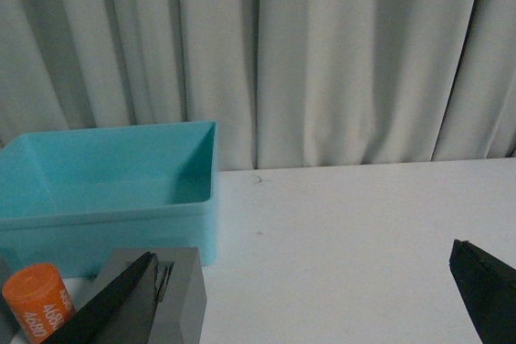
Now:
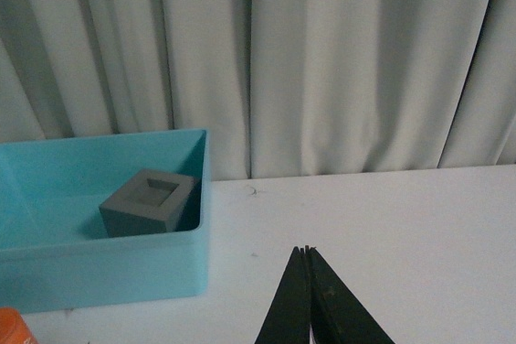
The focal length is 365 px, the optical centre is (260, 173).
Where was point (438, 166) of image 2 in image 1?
[432, 159]
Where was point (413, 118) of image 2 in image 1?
[407, 113]
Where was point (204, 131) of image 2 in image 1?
[213, 123]
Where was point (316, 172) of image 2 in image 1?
[318, 163]
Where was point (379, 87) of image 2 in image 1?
[375, 84]
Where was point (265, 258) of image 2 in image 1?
[269, 236]
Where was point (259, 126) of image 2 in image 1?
[265, 119]
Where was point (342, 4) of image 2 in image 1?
[341, 7]
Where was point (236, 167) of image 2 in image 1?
[242, 158]
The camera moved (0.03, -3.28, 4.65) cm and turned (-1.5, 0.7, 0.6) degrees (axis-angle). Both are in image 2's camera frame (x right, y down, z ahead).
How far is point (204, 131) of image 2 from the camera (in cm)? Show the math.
In image 1: (213, 123)
Lens distortion: small
Without the rotation = (213, 123) rotated by (1.5, -0.7, -0.6) degrees = (208, 114)
Shift in y = 114 − 131 = -17 px
Pixels from centre = 114 − 173 = -59 px
Depth = (focal length × move down − pixels from centre × move ahead) / shift = (365 × (-3.28) − (-59) × 4.65) / (-17) = (-1197.2 − (-274.35)) / (-17) = -922.85 / (-17) = 54.3 cm
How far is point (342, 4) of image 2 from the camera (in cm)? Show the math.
In image 1: (341, 7)
Lens distortion: small
Without the rotation = (341, 7) rotated by (1.5, -0.7, -0.6) degrees = (335, -5)
Shift in y = -5 − 4 = -9 px, too small to triangulate
Estimated depth ≈ 46.9 cm
